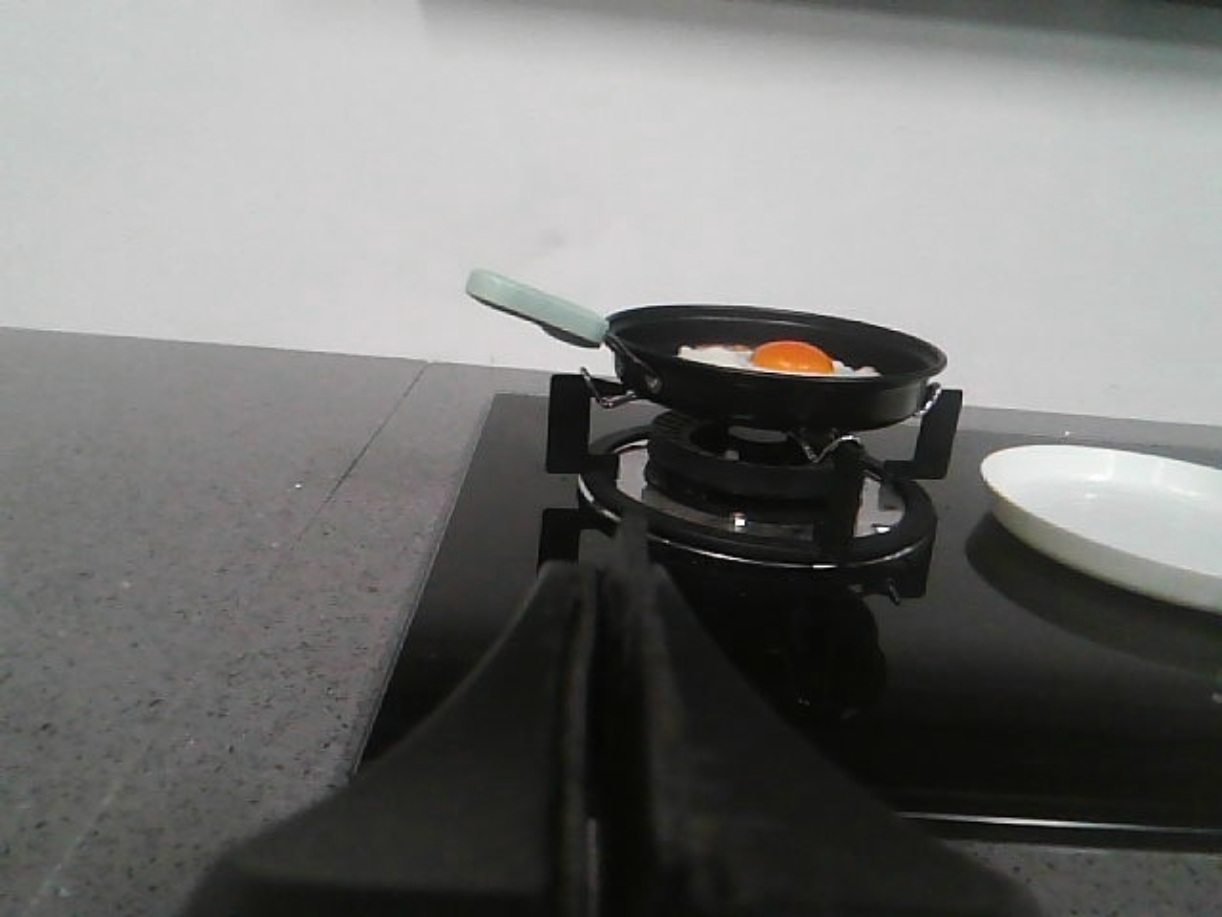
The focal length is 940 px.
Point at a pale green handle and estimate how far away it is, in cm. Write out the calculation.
Pixel: (535, 304)
Endpoints: (466, 281), (606, 337)
Size in the image = sqrt((606 - 466)**2 + (337 - 281)**2) = 151 px
Real size ~ 6.4 cm
Distance from the camera = focal length * real size / size in the image = 940 * 6.4 / 151 = 39.8 cm
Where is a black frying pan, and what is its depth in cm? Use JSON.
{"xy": [764, 396], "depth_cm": 38.8}
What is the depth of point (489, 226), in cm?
70.6
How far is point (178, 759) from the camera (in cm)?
26.3
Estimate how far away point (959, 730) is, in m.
0.30
